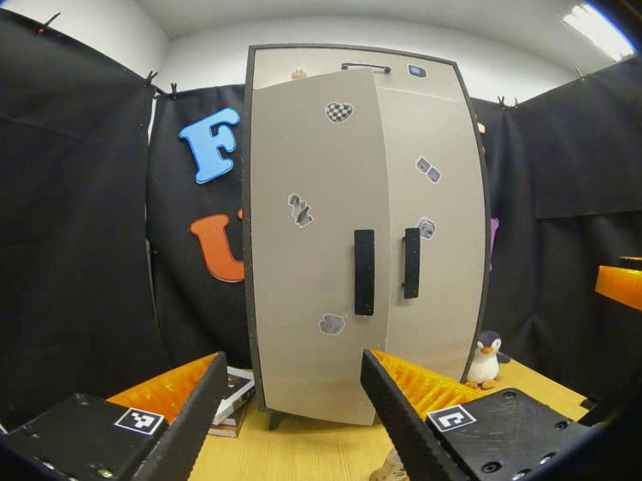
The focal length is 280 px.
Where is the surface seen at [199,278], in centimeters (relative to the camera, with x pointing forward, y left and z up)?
(102.3, 49.0, -18.2)

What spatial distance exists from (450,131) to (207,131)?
0.94 metres

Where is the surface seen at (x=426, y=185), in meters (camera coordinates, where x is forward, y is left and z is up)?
(0.461, -0.192, 0.110)

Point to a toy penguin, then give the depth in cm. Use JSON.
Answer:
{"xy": [485, 357], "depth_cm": 65.4}

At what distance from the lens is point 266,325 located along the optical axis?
481 millimetres

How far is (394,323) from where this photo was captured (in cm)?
48.6

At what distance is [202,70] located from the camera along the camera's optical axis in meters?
1.28

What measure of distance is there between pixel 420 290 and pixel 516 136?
1.15 metres

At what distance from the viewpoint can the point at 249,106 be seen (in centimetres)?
47.2

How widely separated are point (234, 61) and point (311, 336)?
5.740 ft

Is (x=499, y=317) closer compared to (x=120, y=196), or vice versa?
(x=120, y=196)

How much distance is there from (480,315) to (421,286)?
0.681ft

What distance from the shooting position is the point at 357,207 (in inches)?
16.59

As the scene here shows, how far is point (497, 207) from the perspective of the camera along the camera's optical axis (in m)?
1.05

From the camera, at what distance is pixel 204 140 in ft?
3.26

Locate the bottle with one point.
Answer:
(389, 470)

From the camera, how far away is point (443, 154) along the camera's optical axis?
1.526ft

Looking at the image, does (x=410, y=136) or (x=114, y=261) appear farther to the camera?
(x=114, y=261)

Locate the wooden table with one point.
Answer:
[303,461]

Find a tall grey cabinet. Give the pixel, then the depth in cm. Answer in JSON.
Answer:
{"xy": [363, 60], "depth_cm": 50.3}
